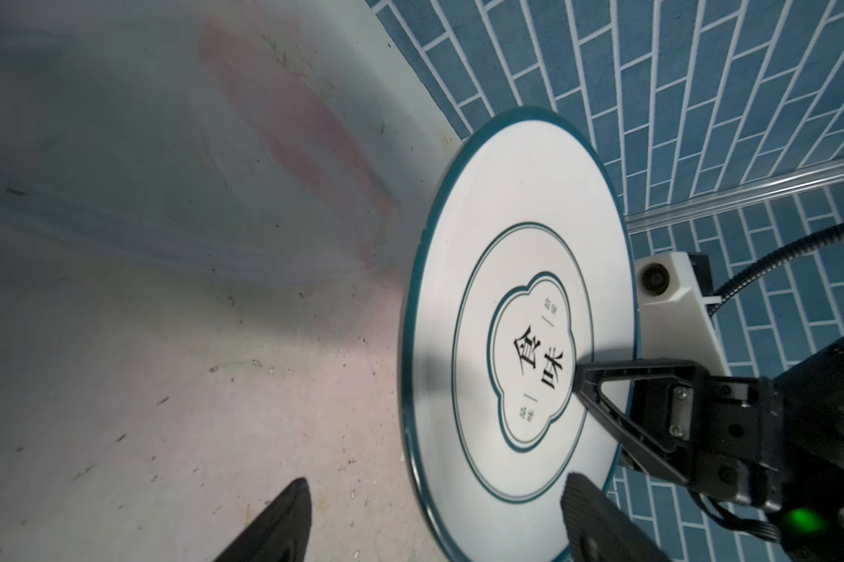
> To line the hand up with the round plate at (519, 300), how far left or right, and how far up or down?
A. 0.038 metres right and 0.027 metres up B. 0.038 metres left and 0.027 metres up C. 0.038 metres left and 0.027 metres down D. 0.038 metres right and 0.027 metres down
A. 0.038 metres right and 0.027 metres up
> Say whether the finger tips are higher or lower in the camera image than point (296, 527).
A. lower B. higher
B. higher
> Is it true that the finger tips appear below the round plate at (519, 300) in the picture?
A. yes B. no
A. yes
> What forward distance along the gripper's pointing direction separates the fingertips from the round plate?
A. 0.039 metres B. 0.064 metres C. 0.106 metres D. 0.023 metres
B. 0.064 metres
